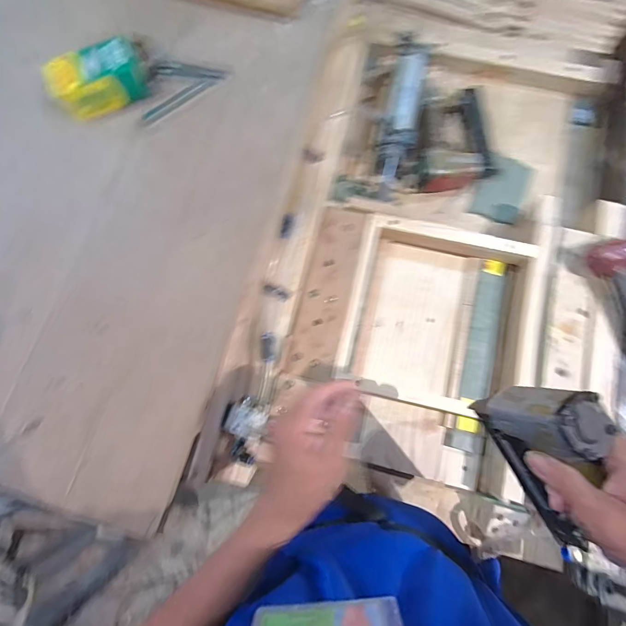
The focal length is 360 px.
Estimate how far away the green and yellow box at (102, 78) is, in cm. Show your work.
Edge pixels: (46, 92), (148, 57)
True size: about 15.6 cm
Size in pixels = sqrt((148 - 46)^2 + (92 - 57)^2) = 108 px
Depth = focal length * true size / size in pixels = 360 * 15.6 / 108 = 52.0 cm
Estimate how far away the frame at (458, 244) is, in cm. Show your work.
Edge pixels: (346, 313), (543, 313)
True size: about 32.5 cm
Size in pixels = 543 - 346 = 197 px
Depth = focal length * true size / size in pixels = 360 * 32.5 / 197 = 59.4 cm
